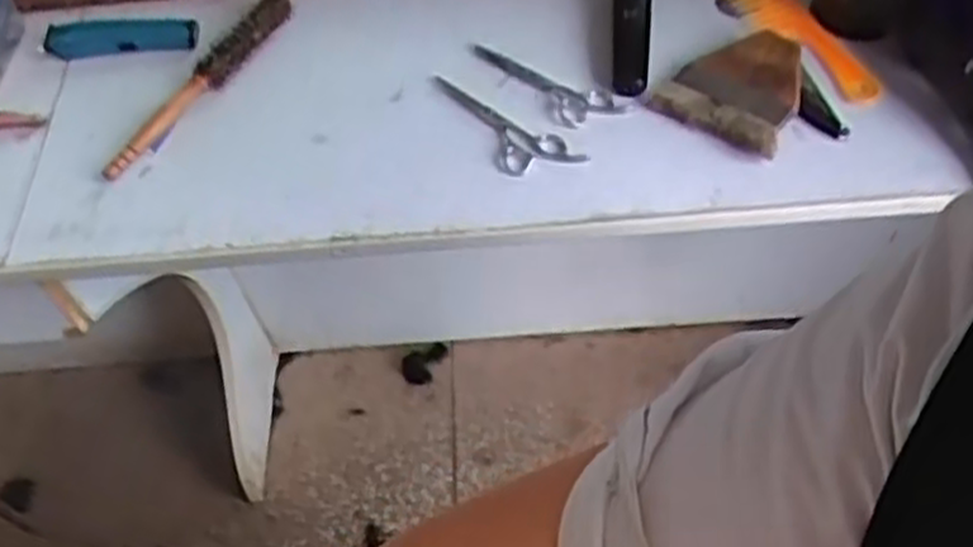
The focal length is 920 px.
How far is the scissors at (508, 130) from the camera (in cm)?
83.7
